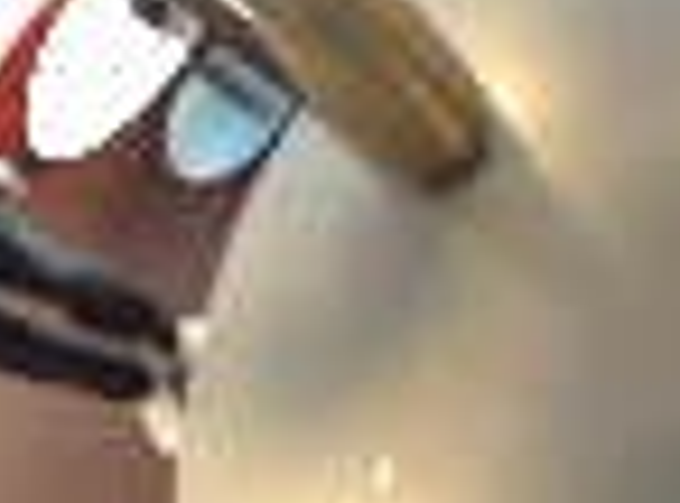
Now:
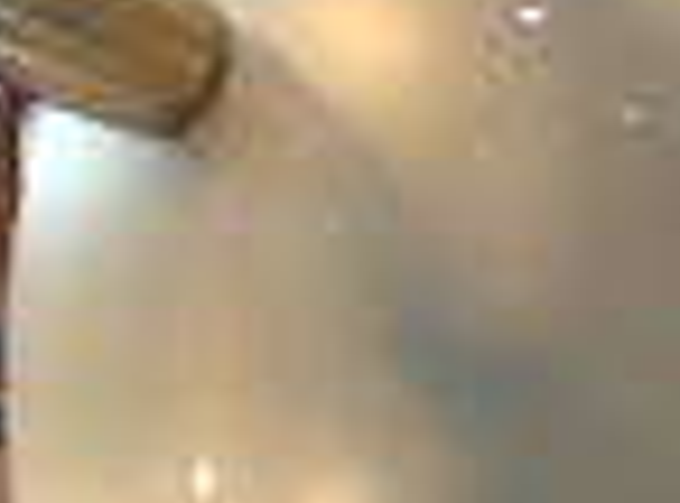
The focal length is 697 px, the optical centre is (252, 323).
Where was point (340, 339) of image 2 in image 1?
[522, 395]
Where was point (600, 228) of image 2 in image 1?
out of view
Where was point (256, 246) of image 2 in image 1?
[468, 302]
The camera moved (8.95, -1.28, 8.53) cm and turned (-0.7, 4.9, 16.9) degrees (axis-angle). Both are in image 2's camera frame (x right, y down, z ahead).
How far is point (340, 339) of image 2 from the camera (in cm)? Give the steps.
In image 1: (522, 395)
Lens distortion: too large to triangulate
Depth by eye ~ 32.0 cm
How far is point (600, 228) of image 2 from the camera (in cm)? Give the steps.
In image 1: out of view, so can't triangulate
Depth by eye ~ 24.3 cm
